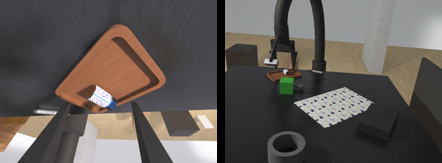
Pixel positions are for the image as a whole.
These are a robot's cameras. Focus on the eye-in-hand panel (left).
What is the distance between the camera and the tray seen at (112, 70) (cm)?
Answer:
roughly 12.4 centimetres
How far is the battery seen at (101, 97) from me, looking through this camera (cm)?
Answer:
roughly 13.7 centimetres
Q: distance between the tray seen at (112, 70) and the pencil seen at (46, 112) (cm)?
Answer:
roughly 22.1 centimetres
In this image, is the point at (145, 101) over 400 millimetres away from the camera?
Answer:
no
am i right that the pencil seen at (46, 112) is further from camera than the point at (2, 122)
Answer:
no
